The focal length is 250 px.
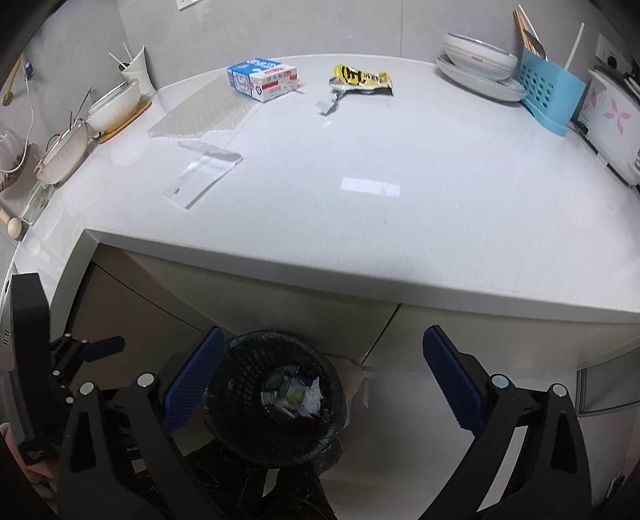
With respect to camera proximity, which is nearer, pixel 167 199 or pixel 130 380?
pixel 167 199

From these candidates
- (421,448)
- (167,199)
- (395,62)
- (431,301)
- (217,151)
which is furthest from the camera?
(421,448)

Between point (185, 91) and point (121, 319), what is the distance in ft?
1.716

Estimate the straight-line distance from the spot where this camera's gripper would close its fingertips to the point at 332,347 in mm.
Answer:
429

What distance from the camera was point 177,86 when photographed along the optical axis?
1.552ft

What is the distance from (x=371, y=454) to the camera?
0.705m

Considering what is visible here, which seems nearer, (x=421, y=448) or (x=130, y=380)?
(x=130, y=380)

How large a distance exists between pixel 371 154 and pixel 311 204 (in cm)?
8.1

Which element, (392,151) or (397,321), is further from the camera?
(397,321)

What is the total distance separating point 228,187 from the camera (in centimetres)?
20.4

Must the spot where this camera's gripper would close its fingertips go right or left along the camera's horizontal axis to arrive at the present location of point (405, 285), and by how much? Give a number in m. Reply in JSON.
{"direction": "right", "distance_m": 0.050}

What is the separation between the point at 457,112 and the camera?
0.259 m

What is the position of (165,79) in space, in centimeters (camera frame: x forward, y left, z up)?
(49.3, 50.8, 57.5)

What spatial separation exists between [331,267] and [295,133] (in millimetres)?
166

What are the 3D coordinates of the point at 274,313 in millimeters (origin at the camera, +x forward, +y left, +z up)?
(362, 77, -78)

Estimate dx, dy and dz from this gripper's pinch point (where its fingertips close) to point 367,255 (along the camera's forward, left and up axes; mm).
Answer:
(30, -25, 41)

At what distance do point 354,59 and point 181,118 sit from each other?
0.371 meters

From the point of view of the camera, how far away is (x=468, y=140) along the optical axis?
0.728 feet

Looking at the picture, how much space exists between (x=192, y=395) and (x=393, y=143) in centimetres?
25.1

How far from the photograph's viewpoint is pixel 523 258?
0.147 meters

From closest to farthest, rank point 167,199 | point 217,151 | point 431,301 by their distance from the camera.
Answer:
point 431,301 < point 167,199 < point 217,151

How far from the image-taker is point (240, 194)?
19.7cm

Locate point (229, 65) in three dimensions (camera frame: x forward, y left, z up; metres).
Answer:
(0.472, 0.261, 0.526)

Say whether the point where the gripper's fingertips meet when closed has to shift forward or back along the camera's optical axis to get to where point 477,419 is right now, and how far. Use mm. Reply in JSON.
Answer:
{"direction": "back", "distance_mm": 75}

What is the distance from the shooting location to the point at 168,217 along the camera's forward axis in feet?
0.639

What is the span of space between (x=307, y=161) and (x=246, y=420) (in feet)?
1.822

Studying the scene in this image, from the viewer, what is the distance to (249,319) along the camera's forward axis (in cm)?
46.6
